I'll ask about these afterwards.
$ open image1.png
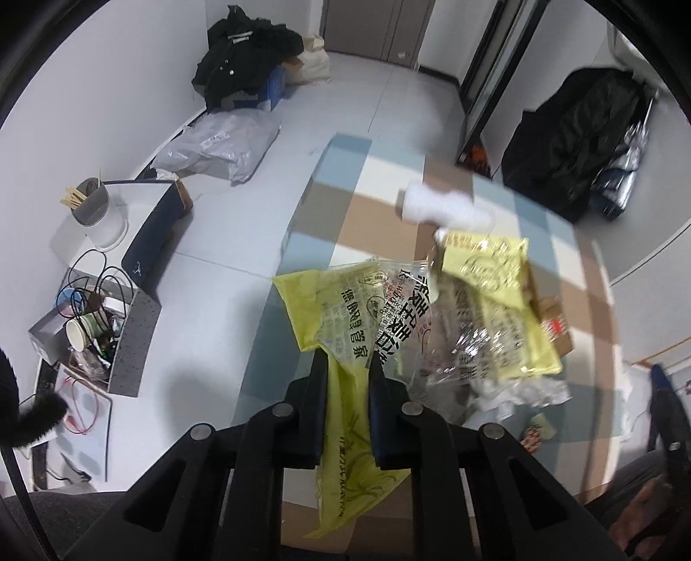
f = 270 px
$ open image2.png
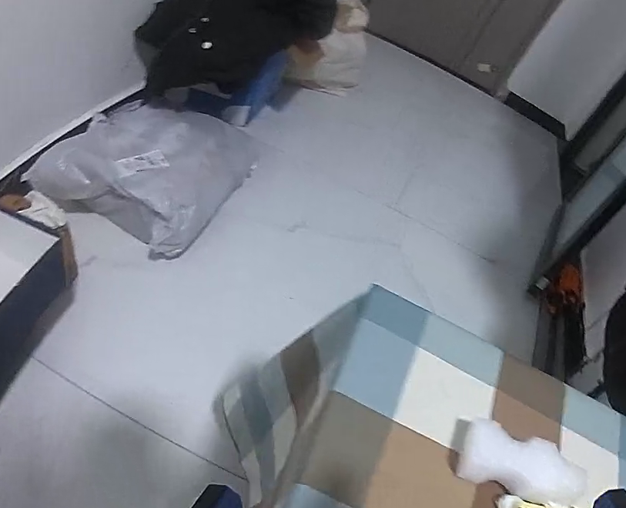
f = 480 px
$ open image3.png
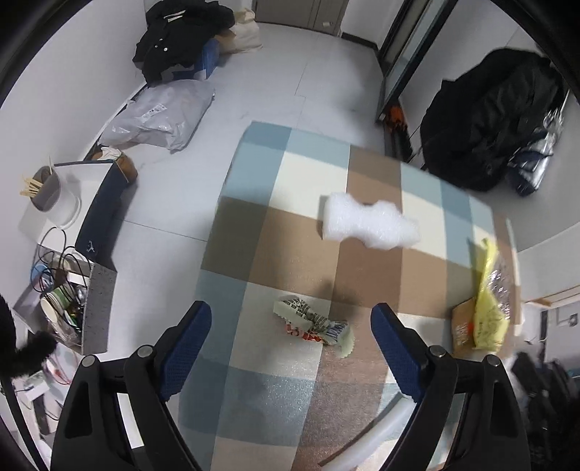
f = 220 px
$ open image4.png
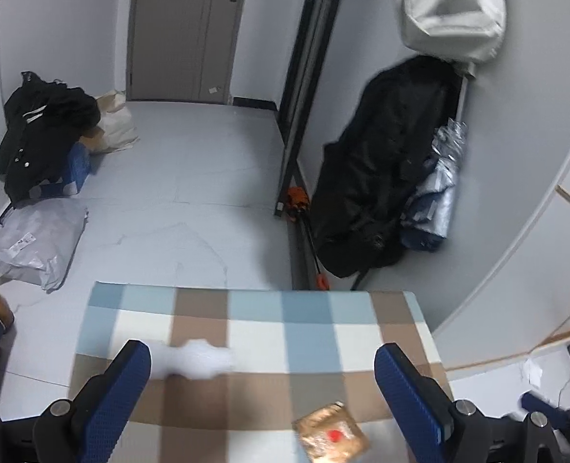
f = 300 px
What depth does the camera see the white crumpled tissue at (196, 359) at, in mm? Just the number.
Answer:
251
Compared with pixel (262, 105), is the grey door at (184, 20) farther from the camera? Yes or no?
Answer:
No.
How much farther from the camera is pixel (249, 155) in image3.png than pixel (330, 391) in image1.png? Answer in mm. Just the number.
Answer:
96
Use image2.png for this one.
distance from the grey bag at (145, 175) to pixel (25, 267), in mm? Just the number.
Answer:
339
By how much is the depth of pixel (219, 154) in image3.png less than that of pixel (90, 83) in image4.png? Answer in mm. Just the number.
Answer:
741
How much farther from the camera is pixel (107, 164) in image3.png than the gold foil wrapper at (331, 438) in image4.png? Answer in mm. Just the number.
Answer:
167
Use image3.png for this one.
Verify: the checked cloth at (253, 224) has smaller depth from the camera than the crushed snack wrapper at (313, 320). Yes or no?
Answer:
No.
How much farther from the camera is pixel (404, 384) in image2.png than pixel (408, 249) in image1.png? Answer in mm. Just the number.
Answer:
69
